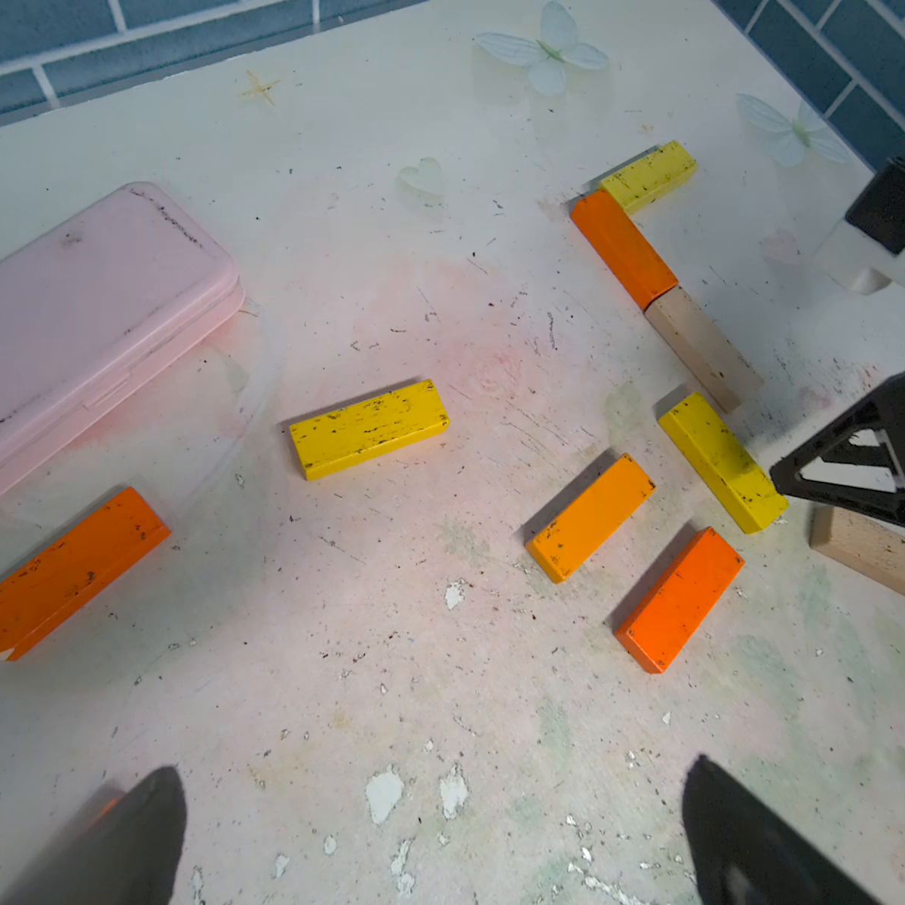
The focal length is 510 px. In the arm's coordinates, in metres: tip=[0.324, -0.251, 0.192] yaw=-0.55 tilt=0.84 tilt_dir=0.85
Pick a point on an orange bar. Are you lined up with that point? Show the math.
Orange bar: at (14, 617)
Spot straight below the gripper: (371, 713)
Error right in the image ≈ -0.169 m
Error up in the image ≈ 0.042 m
Image right, in the arm's axes = (cos(yaw), sin(yaw)) = (cos(-0.55), sin(-0.55)) = (0.853, -0.523)
Image up, in the arm's axes = (-sin(yaw), cos(yaw)) = (0.523, 0.853)
Move = error right × image right + error up × image up = -0.169 × (0.853, -0.523) + 0.042 × (0.523, 0.853) = (-0.122, 0.124) m
Goal = tip + move = (0.324, -0.251) + (-0.122, 0.124) = (0.202, -0.127) m
Distance to move = √((-0.122)² + 0.124²) = 0.174 m
Lined up (within 0.02 m)? 0.174 ≥ 0.02, so no
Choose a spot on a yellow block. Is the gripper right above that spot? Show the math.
Yellow block: at (708, 444)
Spot straight below the gripper: (371, 713)
Error right in the image ≈ 0.207 m
Error up in the image ≈ 0.146 m
Image right, in the arm's axes = (cos(yaw), sin(yaw)) = (cos(-0.55), sin(-0.55)) = (0.853, -0.523)
Image up, in the arm's axes = (-sin(yaw), cos(yaw)) = (0.523, 0.853)
Move = error right × image right + error up × image up = 0.207 × (0.853, -0.523) + 0.146 × (0.523, 0.853) = (0.253, 0.016) m
Goal = tip + move = (0.324, -0.251) + (0.253, 0.016) = (0.577, -0.235) m
Distance to move = √(0.253² + 0.016²) = 0.254 m
Lined up (within 0.02 m)? 0.254 ≥ 0.02, so no
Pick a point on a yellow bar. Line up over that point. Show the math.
Yellow bar: at (638, 183)
Spot straight below the gripper: (371, 713)
Error right in the image ≈ 0.186 m
Error up in the image ≈ 0.344 m
Image right, in the arm's axes = (cos(yaw), sin(yaw)) = (cos(-0.55), sin(-0.55)) = (0.853, -0.523)
Image up, in the arm's axes = (-sin(yaw), cos(yaw)) = (0.523, 0.853)
Move = error right × image right + error up × image up = 0.186 × (0.853, -0.523) + 0.344 × (0.523, 0.853) = (0.339, 0.196) m
Goal = tip + move = (0.324, -0.251) + (0.339, 0.196) = (0.663, -0.055) m
Distance to move = √(0.339² + 0.196²) = 0.392 m
Lined up before the move (within 0.02 m)? 0.392 ≥ 0.02, so no
